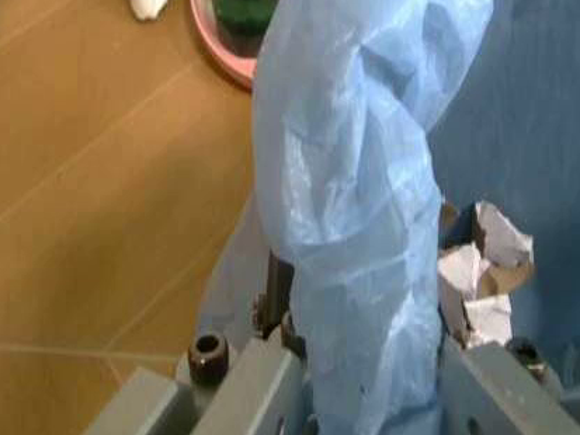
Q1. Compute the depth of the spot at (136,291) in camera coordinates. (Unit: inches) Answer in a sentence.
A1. Along the camera's viewing axis, the spot at (136,291) is 16.4 in out.

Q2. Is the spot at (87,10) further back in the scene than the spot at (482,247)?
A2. Yes

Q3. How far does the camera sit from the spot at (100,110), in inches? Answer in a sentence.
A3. The distance between the camera and the spot at (100,110) comes out to 18.7 in.

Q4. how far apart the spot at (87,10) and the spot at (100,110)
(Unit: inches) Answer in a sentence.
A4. Measured point to point, the spot at (87,10) and the spot at (100,110) are 4.2 in apart.

